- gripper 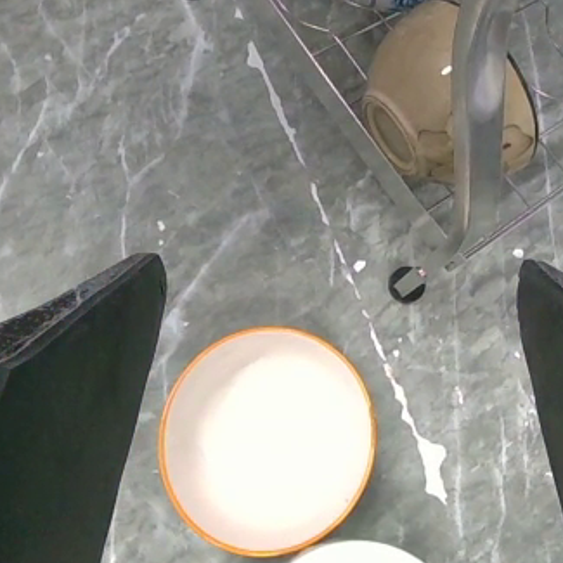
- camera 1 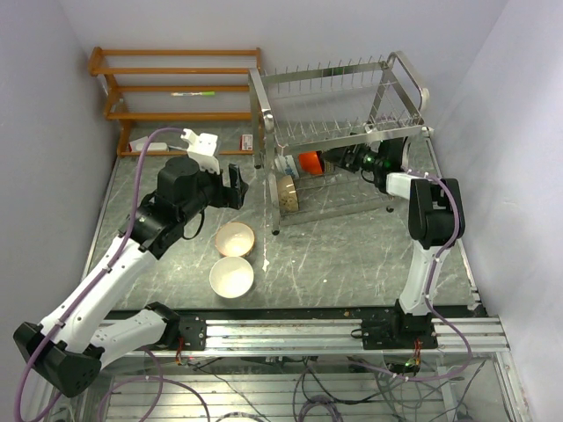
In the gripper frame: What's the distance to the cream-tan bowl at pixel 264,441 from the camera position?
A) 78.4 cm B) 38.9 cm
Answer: B
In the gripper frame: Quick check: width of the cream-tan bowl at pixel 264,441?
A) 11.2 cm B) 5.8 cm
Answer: A
